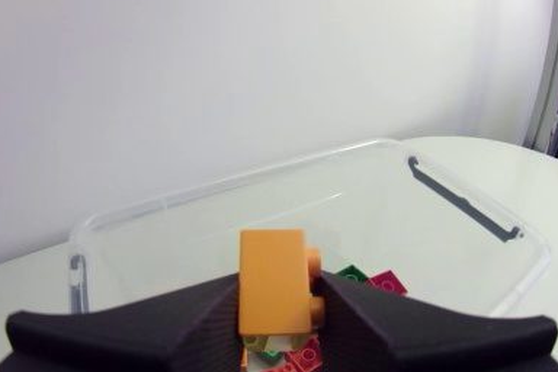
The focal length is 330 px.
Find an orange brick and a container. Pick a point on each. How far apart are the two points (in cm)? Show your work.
Orange brick: at (276, 282), depth ~ 8.8 cm
Container: at (470, 223), depth ~ 23.3 cm
Offset across the image ~ 15.3 cm
Depth offset = 23.3 - 8.8 = 14.5 cm
Distance = sqrt(offset across the image**2 + depth offset**2) = sqrt(15.3**2 + 14.5**2) = 21.1 cm
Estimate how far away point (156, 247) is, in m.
0.22
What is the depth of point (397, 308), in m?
0.06
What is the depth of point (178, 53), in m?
0.41
